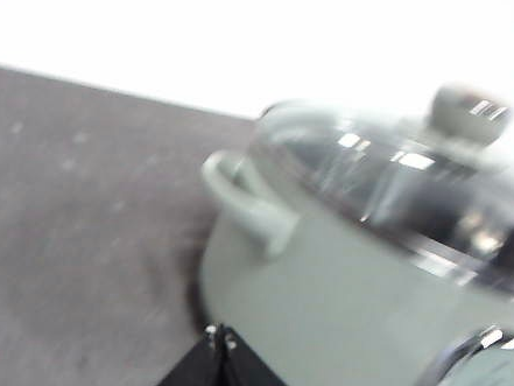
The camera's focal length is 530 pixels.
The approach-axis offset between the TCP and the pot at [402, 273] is 10.8 centimetres.
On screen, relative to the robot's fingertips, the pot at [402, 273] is higher.
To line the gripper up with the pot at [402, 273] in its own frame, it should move 8.4 centimetres to the right and 2.9 centimetres down.
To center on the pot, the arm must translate right.
